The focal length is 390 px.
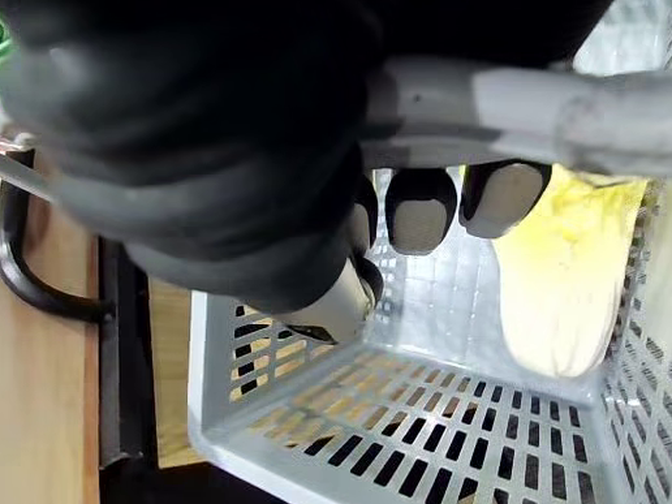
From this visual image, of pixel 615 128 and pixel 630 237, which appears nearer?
pixel 615 128

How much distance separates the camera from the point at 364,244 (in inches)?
4.17

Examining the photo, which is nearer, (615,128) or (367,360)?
(615,128)

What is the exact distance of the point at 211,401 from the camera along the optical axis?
0.827 feet

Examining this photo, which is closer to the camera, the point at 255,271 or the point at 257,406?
the point at 255,271

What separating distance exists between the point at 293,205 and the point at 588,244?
25.1 cm

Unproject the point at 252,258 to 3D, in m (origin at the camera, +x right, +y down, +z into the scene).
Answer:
(-0.014, 0.001, 0.066)

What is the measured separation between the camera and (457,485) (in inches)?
8.83

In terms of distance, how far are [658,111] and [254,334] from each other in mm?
259

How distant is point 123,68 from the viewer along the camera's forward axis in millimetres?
40

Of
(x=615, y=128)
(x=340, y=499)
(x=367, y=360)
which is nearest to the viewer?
(x=615, y=128)

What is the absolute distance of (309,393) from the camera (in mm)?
304

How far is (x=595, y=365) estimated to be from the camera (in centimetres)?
26.2

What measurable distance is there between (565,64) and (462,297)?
0.30 m

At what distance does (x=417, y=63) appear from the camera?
59mm

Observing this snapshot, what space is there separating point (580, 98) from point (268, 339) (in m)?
0.26

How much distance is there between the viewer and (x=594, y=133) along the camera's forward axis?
0.177 feet

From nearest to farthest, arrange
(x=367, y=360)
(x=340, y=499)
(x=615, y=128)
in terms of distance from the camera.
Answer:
(x=615, y=128) → (x=340, y=499) → (x=367, y=360)

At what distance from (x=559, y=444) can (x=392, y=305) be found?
173mm

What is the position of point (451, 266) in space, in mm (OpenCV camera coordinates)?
(107, 13, 360)

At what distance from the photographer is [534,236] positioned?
0.871ft

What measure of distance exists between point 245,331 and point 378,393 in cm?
11.6

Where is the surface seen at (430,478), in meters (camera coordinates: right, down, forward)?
(0.054, 0.129, 0.223)
